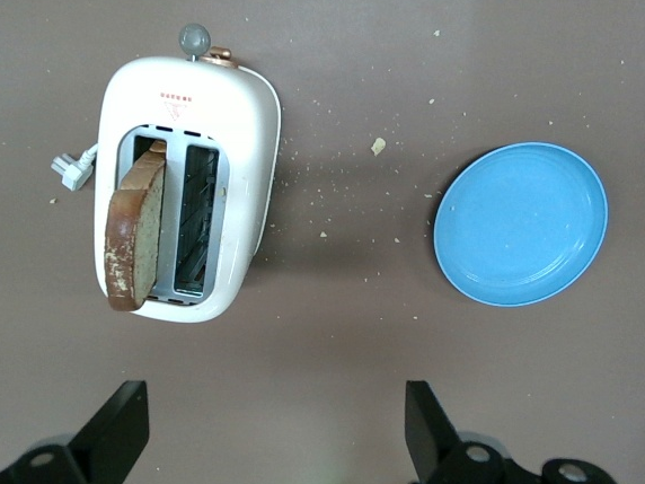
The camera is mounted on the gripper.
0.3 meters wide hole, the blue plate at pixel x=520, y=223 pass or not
Yes
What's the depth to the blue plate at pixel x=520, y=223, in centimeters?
It's about 51.8 centimeters away.
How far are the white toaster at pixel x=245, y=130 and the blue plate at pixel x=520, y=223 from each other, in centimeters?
36.0 centimeters or so.
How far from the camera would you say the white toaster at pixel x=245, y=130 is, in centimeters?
The camera is 33.5 centimeters from the white toaster at pixel x=245, y=130.
